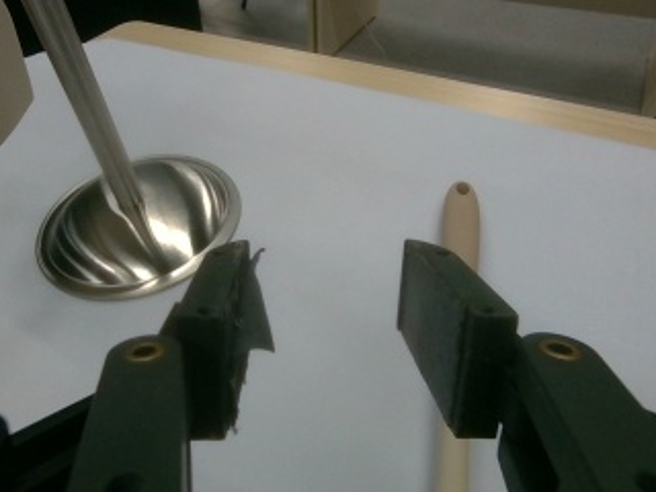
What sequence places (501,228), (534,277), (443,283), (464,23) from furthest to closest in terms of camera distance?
1. (464,23)
2. (501,228)
3. (534,277)
4. (443,283)

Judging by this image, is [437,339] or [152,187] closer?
[437,339]

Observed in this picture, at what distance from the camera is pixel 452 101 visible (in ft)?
1.441

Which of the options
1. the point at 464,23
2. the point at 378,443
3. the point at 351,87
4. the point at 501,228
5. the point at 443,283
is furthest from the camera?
the point at 464,23

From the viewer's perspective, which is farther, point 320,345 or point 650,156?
point 650,156

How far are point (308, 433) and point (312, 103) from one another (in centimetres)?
30.0

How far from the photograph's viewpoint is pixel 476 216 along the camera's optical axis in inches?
11.55

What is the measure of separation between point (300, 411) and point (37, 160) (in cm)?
31.9

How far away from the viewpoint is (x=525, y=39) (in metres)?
1.851

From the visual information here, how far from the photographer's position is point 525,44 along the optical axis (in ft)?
5.985

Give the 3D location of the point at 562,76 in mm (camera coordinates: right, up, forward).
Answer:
(823, 597, 1648)

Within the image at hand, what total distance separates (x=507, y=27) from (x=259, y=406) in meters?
2.125

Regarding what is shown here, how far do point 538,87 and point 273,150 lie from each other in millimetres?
1528

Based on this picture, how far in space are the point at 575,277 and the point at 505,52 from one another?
1780 millimetres

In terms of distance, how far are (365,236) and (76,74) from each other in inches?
7.74

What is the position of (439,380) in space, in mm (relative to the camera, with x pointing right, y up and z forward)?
(20, -24, 83)

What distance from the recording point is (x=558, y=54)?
1762 mm

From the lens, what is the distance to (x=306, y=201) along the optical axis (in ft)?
1.068

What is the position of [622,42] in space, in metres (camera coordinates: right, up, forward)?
(1.119, 0.781, 1.809)

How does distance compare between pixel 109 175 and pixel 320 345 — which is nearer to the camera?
pixel 320 345

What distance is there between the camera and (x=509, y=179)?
33.8 centimetres

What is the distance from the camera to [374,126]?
38.9 centimetres

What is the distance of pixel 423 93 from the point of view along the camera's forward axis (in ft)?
1.477
